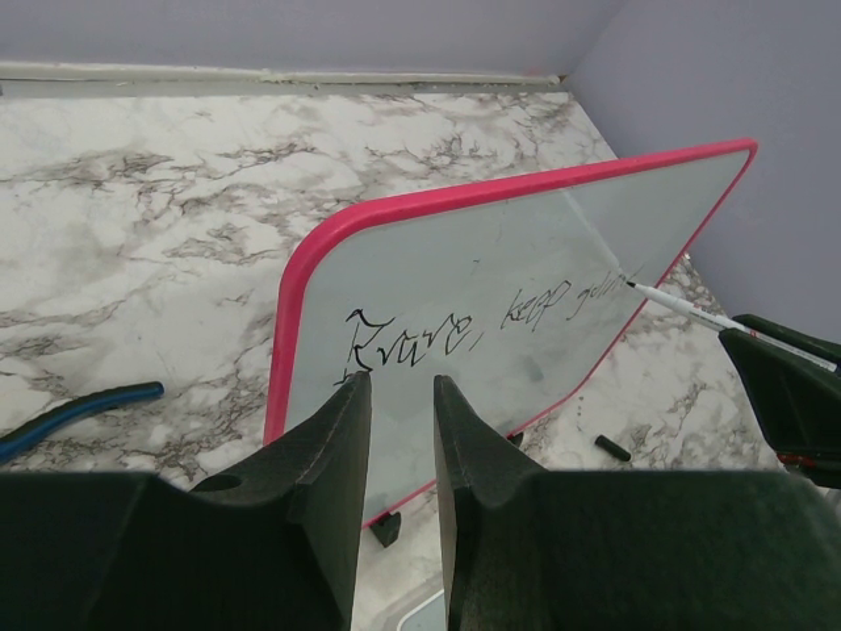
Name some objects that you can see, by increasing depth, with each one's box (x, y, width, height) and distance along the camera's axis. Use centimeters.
- whiteboard with pink frame: [264, 139, 492, 384]; 24.1 cm
- blue tube: [0, 381, 164, 83]; 30.5 cm
- small black cap: [595, 435, 36, 28]; 52.7 cm

